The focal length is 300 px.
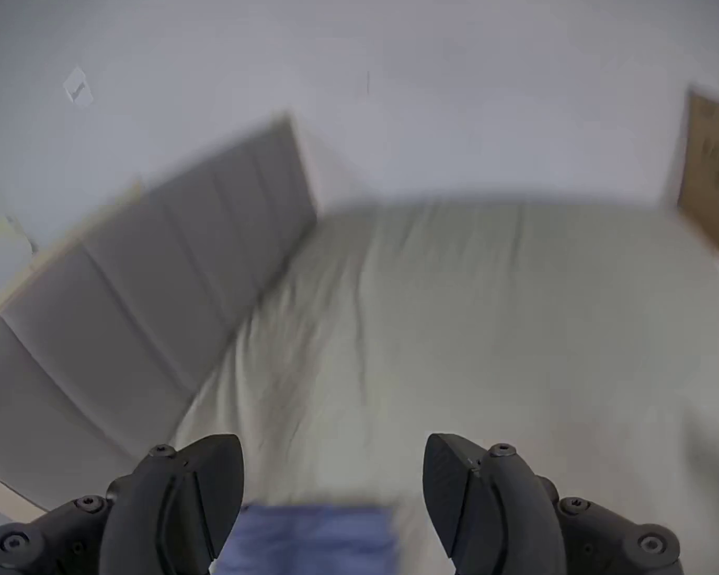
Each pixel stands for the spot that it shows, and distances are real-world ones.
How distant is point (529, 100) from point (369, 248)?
28.36 inches

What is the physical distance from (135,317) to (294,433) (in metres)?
0.32

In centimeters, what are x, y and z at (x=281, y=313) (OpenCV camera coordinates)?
(-18.3, 6.0, 67.5)

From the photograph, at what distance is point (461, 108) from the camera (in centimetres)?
81.0

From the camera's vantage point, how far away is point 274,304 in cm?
71.2

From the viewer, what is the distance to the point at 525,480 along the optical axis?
2.46 inches

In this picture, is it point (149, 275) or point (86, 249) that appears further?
point (149, 275)

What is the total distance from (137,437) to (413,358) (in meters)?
0.50

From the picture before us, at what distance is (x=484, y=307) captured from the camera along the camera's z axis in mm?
563

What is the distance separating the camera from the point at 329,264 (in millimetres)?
815

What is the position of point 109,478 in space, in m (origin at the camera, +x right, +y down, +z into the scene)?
(-0.385, 0.295, 0.280)

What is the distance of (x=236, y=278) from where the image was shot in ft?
2.10

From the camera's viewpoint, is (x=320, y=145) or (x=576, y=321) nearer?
(x=576, y=321)

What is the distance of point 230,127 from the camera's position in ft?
3.20

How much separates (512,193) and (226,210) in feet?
2.98

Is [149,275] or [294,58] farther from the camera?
[294,58]

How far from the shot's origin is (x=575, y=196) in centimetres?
86.4

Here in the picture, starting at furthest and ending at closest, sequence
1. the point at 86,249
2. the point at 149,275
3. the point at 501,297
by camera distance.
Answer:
the point at 501,297 → the point at 149,275 → the point at 86,249

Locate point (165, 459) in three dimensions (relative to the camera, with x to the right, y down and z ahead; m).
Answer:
(-0.060, 0.054, 0.069)

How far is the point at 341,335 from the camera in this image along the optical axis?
1.889 ft

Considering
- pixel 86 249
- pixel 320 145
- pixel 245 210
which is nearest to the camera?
pixel 86 249

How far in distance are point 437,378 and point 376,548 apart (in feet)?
0.91

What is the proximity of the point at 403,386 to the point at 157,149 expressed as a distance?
141.8 cm
